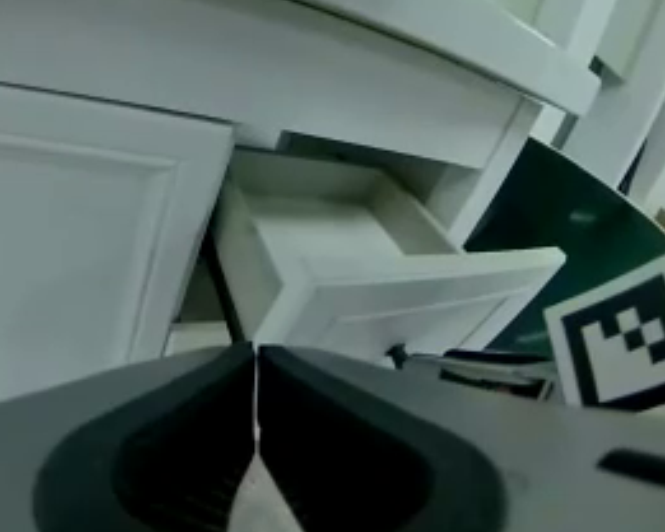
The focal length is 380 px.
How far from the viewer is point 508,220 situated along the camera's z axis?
2.835ft

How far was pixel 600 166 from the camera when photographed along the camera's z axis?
6.290 ft

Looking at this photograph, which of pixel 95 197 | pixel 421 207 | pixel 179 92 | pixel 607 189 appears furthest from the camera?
pixel 607 189

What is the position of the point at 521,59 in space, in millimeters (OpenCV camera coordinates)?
(165, -161, 284)

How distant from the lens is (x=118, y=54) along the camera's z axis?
180 mm

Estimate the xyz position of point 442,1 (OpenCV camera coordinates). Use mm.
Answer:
(80, -167, 213)

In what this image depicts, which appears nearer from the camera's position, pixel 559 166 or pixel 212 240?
pixel 212 240

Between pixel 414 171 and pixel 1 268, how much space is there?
0.47m

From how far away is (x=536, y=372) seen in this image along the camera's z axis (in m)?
0.21

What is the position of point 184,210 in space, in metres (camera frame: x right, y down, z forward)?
(-0.114, -0.041, 0.283)

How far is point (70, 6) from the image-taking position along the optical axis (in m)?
0.15

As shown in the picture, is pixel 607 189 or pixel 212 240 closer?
pixel 212 240

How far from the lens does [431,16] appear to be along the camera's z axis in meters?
0.22

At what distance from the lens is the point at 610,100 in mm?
1803

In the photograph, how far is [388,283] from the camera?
22.4 cm

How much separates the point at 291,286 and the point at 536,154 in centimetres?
68.0

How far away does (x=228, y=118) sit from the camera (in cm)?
24.4

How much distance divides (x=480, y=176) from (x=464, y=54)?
193mm

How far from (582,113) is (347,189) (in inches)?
11.62

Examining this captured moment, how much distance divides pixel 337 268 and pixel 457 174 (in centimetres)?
30.0

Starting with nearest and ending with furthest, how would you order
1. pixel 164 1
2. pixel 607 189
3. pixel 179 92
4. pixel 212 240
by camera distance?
1. pixel 164 1
2. pixel 179 92
3. pixel 212 240
4. pixel 607 189

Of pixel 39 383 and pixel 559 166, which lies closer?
pixel 39 383

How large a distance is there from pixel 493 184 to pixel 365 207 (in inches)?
6.64
